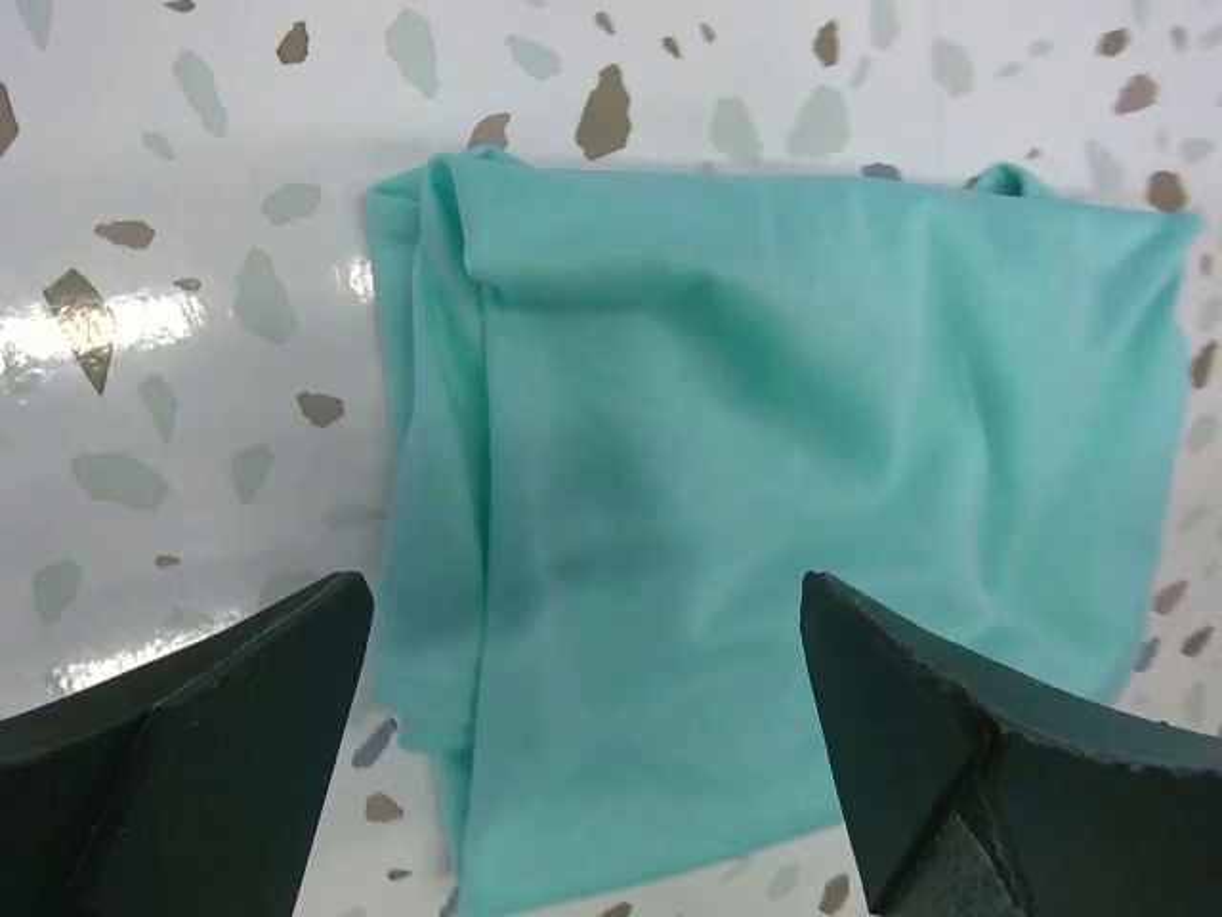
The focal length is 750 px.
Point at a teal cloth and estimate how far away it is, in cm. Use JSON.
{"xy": [680, 392], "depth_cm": 19.4}
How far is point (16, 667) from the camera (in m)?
0.17
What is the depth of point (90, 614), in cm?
17.6
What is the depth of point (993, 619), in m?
0.24
